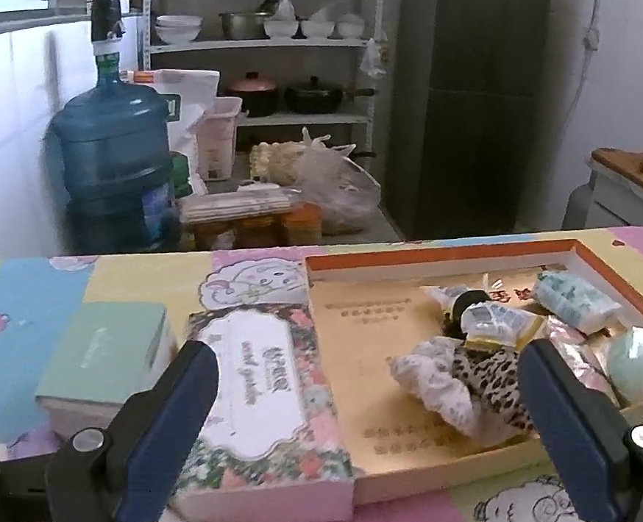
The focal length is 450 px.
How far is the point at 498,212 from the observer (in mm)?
2101

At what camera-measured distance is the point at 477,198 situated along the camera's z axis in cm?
203.4

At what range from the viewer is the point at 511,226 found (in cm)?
216.7

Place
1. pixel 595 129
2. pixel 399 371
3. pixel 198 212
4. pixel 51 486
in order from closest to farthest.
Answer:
pixel 51 486
pixel 399 371
pixel 198 212
pixel 595 129

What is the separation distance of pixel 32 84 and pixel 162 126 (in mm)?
309

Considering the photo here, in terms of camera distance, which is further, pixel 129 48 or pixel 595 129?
pixel 595 129

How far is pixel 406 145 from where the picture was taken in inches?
80.04

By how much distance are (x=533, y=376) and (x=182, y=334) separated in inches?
11.95

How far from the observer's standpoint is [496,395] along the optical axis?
24.1 cm

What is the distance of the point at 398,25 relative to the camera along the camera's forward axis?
1967 millimetres

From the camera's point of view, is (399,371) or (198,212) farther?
(198,212)

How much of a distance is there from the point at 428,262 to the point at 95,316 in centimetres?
29.4

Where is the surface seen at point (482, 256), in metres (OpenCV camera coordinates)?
(0.158, -0.003, 0.427)

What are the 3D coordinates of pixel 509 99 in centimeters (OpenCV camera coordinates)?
(82.6, -71.2, 178.7)

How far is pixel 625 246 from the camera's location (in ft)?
1.613

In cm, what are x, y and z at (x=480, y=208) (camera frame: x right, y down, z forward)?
(76.3, -24.8, 206.9)

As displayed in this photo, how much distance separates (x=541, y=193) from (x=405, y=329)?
2073mm

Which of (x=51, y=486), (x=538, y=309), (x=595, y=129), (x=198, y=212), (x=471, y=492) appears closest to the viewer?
(x=51, y=486)

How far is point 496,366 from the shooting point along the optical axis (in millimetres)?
264

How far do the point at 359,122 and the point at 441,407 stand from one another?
71.73 inches

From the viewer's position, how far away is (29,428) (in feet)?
0.839

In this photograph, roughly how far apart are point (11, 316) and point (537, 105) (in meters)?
2.081
